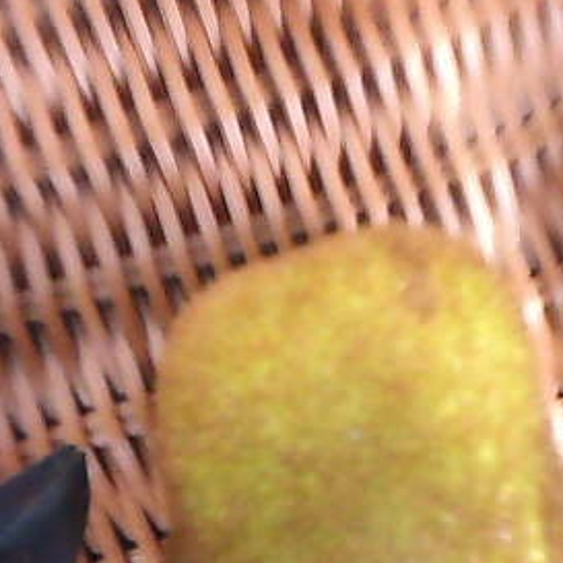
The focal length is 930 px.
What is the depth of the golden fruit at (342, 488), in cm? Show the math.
Physical span ≈ 4.9 cm
Edge pixels: (167, 501), (562, 472)
Span in pixels = √((562 − 167)² + (501 − 472)²) = 396 px
Distance = focal length × physical span ÷ span in pixels = 930 × 4.9 ÷ 396 = 11.5 cm
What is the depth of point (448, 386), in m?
0.11
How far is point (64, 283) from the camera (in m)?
0.15
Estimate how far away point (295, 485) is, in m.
0.11
